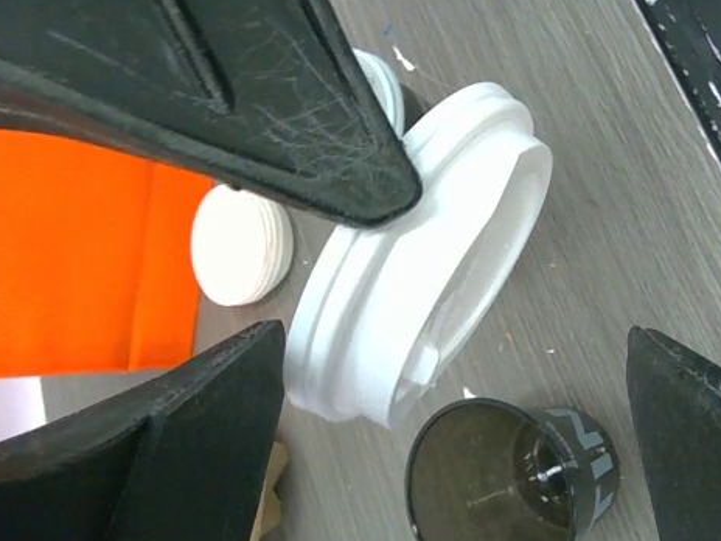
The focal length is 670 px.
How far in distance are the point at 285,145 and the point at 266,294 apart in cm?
42.8

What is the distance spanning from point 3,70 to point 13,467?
0.06m

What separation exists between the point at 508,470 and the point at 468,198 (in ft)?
0.93

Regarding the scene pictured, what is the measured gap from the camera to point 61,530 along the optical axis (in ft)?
0.24

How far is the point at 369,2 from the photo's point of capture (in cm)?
49.3

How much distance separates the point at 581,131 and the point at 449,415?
181mm

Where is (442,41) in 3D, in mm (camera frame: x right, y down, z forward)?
(56, -154, 445)

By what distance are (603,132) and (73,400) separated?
23.40 inches

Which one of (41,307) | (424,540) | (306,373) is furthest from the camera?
(41,307)

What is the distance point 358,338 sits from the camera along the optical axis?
13.4cm

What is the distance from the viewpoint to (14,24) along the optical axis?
4.51 inches

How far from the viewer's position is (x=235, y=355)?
0.12m

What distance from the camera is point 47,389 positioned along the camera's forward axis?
76.4 centimetres

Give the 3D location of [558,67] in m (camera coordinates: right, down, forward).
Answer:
(0.118, -0.121, 0.385)

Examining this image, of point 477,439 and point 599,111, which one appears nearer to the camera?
point 477,439

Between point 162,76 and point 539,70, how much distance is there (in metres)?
0.32

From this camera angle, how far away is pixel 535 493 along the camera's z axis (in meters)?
0.37

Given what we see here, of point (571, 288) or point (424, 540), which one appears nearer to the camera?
point (424, 540)

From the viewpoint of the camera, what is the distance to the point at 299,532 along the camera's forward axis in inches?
19.69

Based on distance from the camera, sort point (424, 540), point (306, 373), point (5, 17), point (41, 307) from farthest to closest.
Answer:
1. point (41, 307)
2. point (424, 540)
3. point (306, 373)
4. point (5, 17)

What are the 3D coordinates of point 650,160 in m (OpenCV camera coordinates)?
(0.157, -0.059, 0.343)

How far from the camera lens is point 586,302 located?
1.190 feet

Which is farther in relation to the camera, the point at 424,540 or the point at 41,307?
the point at 41,307
